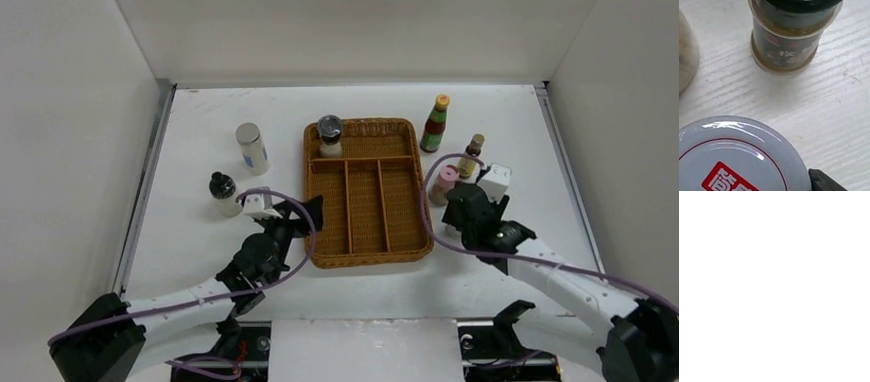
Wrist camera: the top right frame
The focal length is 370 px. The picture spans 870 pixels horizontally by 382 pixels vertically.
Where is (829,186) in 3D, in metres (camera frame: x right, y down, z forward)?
(0.018, 0.030, 0.121)

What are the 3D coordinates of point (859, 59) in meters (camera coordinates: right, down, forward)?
(0.051, -0.022, 0.235)

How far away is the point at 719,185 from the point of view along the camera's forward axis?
121mm

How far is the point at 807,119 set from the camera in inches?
8.95

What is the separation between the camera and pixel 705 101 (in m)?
0.227

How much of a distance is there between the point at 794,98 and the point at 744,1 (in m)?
0.069

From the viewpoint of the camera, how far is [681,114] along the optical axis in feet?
0.736

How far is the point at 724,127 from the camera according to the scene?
0.418ft

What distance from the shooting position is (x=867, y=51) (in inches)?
9.31

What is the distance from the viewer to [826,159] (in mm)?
223

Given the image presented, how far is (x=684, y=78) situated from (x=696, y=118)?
26mm

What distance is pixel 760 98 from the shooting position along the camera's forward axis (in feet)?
0.750

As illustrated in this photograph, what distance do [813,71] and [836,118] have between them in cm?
3.2

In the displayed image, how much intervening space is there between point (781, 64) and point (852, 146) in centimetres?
6.5

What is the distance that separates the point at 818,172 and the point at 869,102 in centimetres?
10.4

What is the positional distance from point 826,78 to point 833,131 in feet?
0.107

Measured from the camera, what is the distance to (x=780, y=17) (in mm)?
143

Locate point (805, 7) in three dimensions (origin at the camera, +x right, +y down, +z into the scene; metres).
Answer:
(0.010, -0.030, 0.133)
